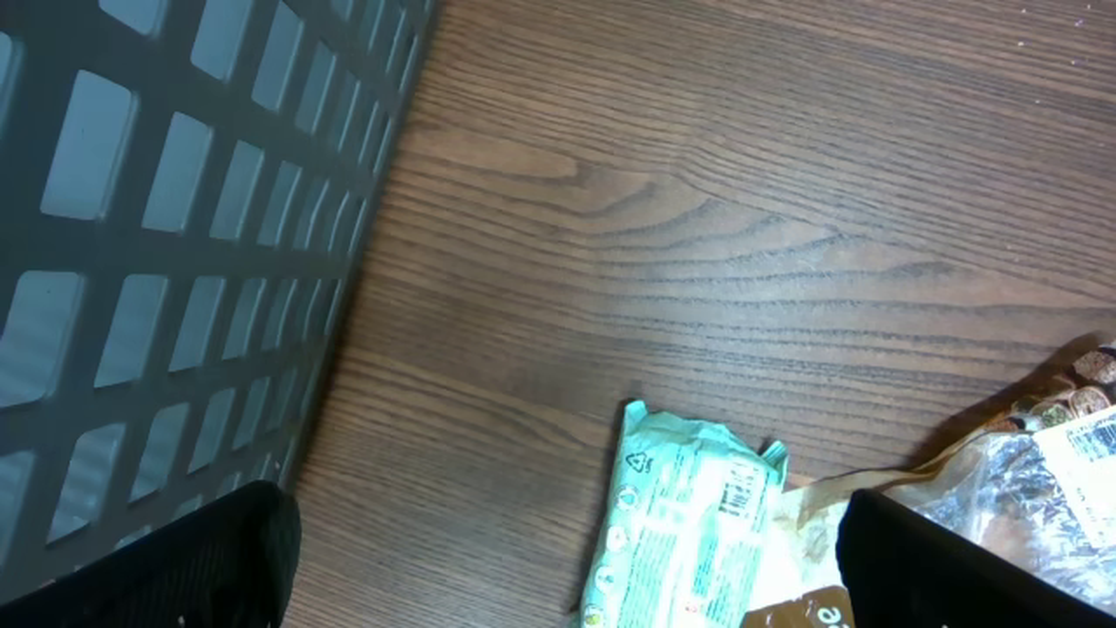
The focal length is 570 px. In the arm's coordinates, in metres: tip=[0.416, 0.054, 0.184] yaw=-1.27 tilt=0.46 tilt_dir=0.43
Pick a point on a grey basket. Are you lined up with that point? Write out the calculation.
Grey basket: at (203, 114)
Spot straight below the gripper: (582, 383)
Error right in the image ~ -0.084 m
Error up in the image ~ 0.080 m
Image right, in the arm's axes = (cos(yaw), sin(yaw)) = (cos(-1.27), sin(-1.27)) = (0.296, -0.955)
Image up, in the arm's axes = (-sin(yaw), cos(yaw)) = (0.955, 0.296)
Move = error right * image right + error up * image up = -0.084 * (0.296, -0.955) + 0.080 * (0.955, 0.296) = (0.052, 0.104) m
New position = tip + move = (0.416, 0.054) + (0.052, 0.104) = (0.468, 0.158) m
Distance to move = sqrt(0.052**2 + 0.104**2) = 0.116 m
Lined up (within 0.02 m)? 0.116 >= 0.02, so no
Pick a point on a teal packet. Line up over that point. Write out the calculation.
Teal packet: at (694, 489)
Spot straight below the gripper: (582, 383)
Error right in the image ~ 0.052 m
Error up in the image ~ -0.045 m
Image right, in the arm's axes = (cos(yaw), sin(yaw)) = (cos(-1.27), sin(-1.27)) = (0.296, -0.955)
Image up, in the arm's axes = (-sin(yaw), cos(yaw)) = (0.955, 0.296)
Move = error right * image right + error up * image up = 0.052 * (0.296, -0.955) + (-0.045) * (0.955, 0.296) = (-0.028, -0.063) m
New position = tip + move = (0.416, 0.054) + (-0.028, -0.063) = (0.388, -0.009) m
Distance to move = sqrt((-0.028)**2 + (-0.063)**2) = 0.069 m
Lined up before the move (within 0.02 m)? 0.069 >= 0.02, so no
